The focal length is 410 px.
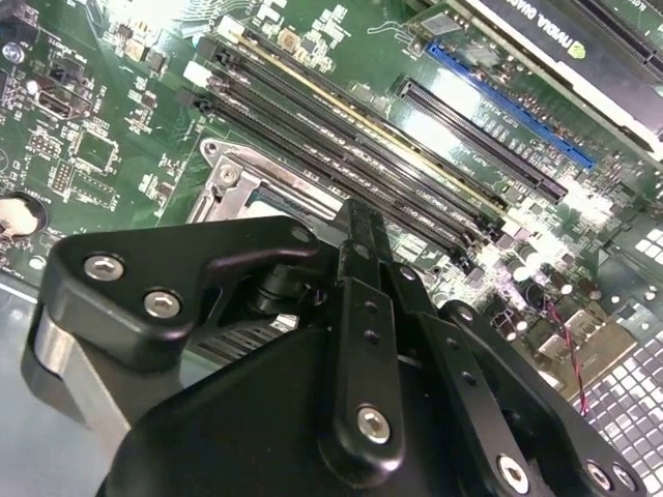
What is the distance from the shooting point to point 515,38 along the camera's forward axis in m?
0.106

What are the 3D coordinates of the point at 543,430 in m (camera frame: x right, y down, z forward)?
(0.047, 0.040, 0.089)

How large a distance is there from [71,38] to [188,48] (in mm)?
49

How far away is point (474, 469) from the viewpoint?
6.5 cm

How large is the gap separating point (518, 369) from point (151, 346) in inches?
3.34

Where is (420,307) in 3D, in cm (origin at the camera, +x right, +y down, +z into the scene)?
(2.4, 1.6, 11.1)

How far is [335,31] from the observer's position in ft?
0.551

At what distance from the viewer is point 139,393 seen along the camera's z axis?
6.6 cm

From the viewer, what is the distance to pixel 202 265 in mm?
84

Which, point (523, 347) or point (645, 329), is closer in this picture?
point (645, 329)

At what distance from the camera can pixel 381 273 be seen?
125 mm

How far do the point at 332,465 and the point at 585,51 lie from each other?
11.7 cm

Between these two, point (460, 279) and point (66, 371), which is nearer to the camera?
point (66, 371)

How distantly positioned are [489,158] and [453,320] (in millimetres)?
98

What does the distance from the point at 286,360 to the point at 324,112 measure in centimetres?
13.0

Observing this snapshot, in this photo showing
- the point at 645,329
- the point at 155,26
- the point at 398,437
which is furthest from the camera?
the point at 645,329

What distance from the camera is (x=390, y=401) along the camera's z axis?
0.227ft

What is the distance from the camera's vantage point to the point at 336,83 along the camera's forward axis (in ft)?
0.579

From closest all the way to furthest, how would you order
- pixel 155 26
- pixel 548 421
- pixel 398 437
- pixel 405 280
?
pixel 398 437 → pixel 548 421 → pixel 405 280 → pixel 155 26

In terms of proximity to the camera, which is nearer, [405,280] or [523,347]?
[405,280]

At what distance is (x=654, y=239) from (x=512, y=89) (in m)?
0.109

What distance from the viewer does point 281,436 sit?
2.44 inches

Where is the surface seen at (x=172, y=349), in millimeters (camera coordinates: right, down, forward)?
(-27, 17, 69)
